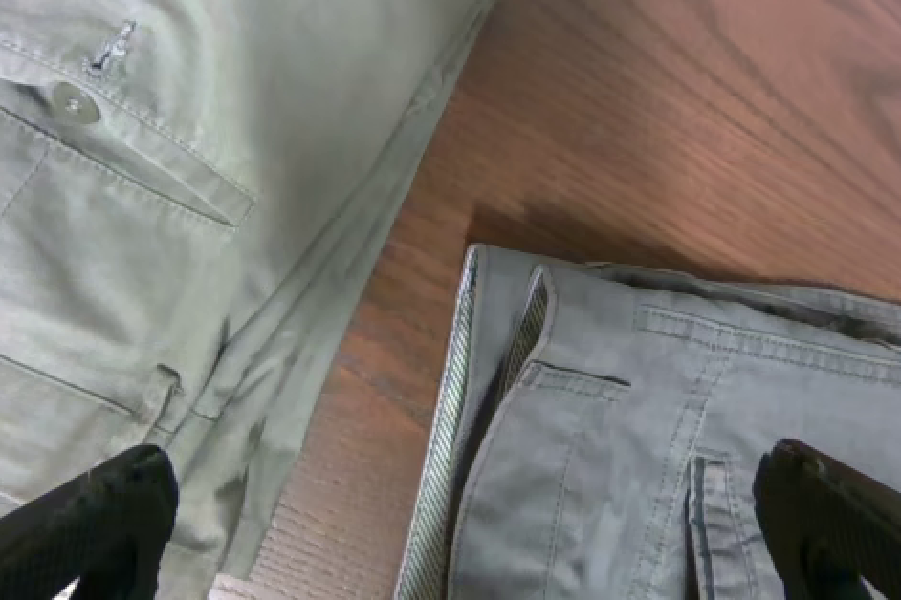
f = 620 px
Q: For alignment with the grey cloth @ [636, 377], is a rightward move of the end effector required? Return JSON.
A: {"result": true}
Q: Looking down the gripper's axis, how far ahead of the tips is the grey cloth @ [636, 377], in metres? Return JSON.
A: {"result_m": 0.148}
